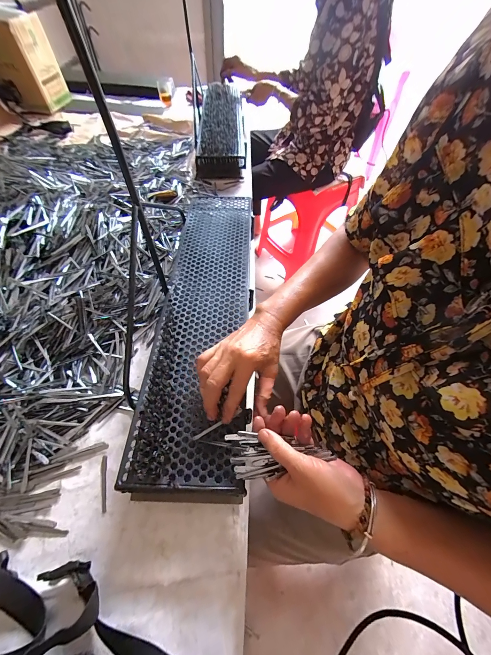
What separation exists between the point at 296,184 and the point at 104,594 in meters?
1.25

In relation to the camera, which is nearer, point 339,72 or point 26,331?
point 26,331

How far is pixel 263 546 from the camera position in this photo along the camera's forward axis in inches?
14.54

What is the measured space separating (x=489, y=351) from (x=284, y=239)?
1601 mm

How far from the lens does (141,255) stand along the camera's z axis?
565 mm

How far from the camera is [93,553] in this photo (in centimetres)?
30.8

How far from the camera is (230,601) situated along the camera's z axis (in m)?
0.28

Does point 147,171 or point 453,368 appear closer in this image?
point 453,368

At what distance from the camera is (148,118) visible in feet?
3.53

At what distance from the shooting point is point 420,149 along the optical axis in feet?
0.81

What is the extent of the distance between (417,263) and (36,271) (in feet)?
1.91

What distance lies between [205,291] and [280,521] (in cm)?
37.2

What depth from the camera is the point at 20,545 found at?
31.2 cm

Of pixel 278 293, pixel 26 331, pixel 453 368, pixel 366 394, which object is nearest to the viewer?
pixel 453 368

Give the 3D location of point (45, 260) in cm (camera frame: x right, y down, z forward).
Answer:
(-37.5, -12.6, 49.0)

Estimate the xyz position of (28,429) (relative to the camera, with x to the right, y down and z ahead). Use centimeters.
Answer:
(-29.7, 14.0, 35.7)

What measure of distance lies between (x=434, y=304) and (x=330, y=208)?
1.07 meters

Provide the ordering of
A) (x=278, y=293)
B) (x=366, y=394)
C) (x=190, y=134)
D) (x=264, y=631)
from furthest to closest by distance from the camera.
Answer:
(x=190, y=134), (x=264, y=631), (x=278, y=293), (x=366, y=394)

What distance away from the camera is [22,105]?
1.00m

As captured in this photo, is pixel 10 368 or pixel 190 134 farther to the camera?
pixel 190 134

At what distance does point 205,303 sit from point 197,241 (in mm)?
173

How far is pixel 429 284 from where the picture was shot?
9.01 inches

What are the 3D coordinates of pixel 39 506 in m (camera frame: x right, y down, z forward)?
(-0.262, 0.227, 0.332)
